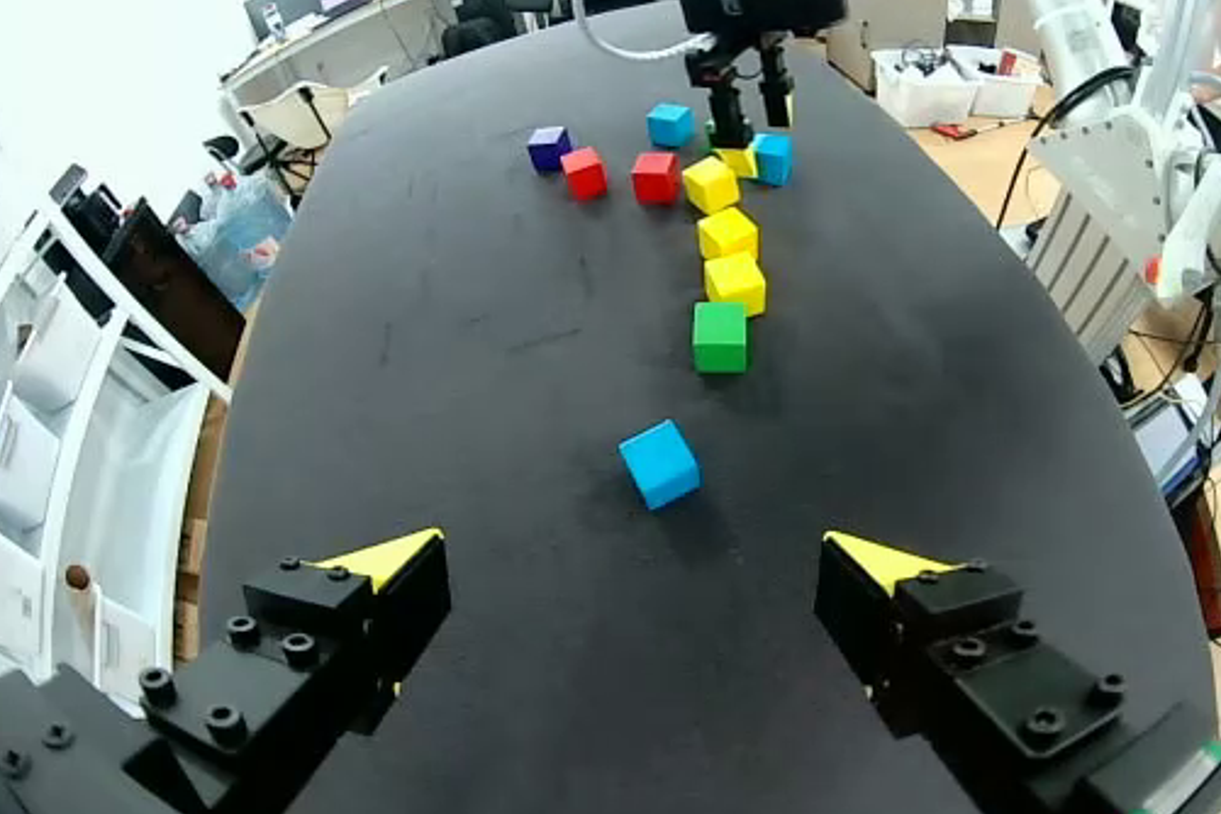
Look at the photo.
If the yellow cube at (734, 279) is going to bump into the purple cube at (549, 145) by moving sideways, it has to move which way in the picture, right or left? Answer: Left
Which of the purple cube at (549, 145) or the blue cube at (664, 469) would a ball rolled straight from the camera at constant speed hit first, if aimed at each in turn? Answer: The blue cube
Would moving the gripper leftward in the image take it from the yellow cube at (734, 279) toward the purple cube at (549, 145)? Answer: Yes
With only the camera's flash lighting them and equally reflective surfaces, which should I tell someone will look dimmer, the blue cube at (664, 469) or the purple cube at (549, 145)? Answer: The purple cube
